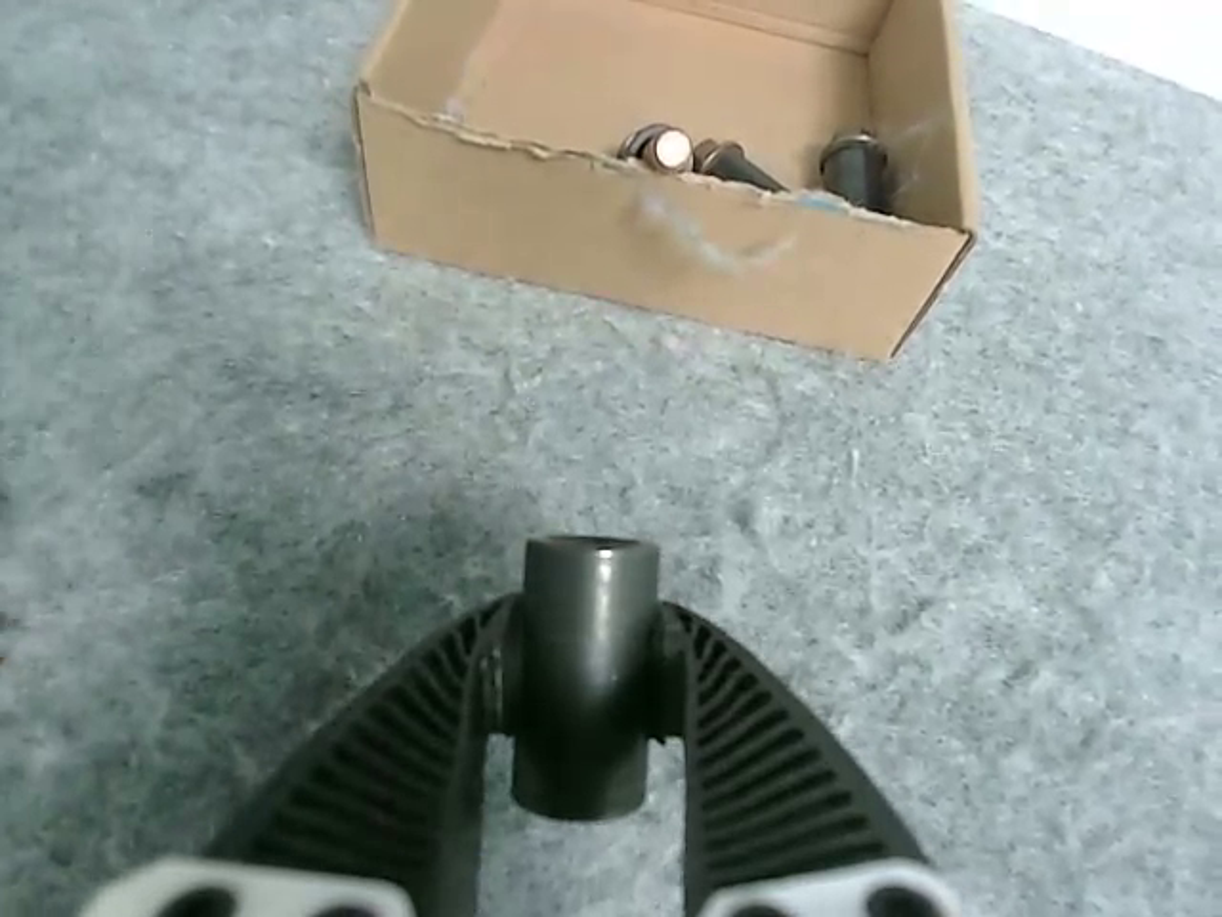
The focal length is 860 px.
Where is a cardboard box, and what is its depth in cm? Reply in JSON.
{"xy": [499, 106], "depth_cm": 27.6}
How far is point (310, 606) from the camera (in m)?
0.181
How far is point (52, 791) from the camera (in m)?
0.156
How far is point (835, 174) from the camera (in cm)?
26.7
